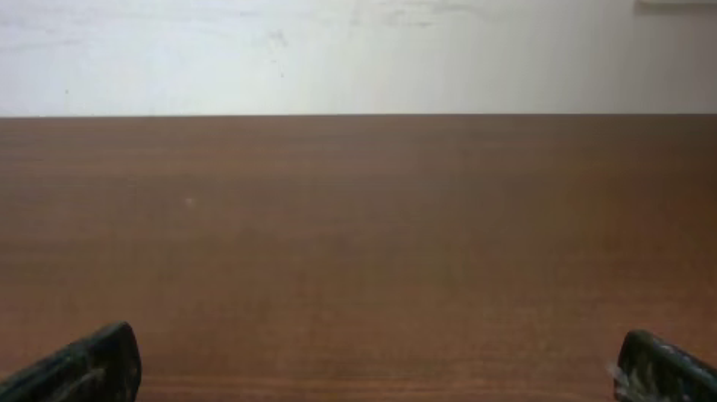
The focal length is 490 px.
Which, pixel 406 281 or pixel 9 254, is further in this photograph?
pixel 9 254

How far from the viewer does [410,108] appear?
2.033 feet

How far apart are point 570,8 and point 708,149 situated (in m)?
0.224

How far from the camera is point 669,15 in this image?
0.550m

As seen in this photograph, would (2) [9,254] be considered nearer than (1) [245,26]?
Yes

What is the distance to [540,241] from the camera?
400 millimetres

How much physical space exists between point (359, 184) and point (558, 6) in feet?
1.040

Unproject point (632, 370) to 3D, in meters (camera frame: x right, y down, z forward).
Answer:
(0.050, 0.031, 0.089)

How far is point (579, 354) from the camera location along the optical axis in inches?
12.00

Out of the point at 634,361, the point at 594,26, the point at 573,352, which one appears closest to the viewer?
the point at 634,361

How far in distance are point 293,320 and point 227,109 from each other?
1.210ft

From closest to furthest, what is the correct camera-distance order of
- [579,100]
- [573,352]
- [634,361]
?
[634,361], [573,352], [579,100]

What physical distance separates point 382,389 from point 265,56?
1.400ft

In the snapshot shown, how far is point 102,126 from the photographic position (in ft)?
1.988

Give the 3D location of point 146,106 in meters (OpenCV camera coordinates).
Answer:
(-0.265, -0.118, 0.623)

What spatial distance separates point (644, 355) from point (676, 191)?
18.06 inches

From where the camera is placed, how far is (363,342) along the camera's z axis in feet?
1.048

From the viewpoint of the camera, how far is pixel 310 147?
1.809ft

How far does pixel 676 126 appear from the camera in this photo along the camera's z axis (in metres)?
0.586

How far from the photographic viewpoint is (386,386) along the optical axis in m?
0.290

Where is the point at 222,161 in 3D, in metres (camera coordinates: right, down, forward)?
(-0.143, -0.042, 0.527)

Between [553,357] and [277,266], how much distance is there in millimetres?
205

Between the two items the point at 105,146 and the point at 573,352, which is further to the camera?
the point at 105,146
